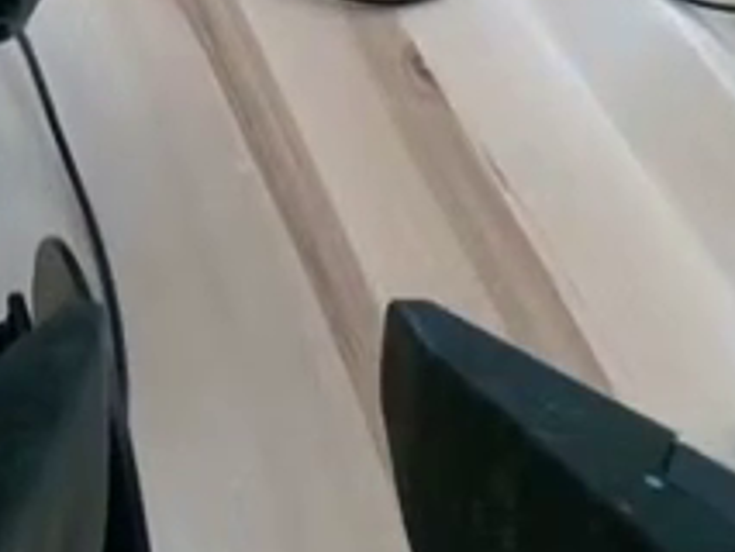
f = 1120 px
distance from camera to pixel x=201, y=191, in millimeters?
247 mm.
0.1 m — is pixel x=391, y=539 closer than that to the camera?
No.
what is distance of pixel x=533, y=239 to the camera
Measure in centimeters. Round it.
27 cm.
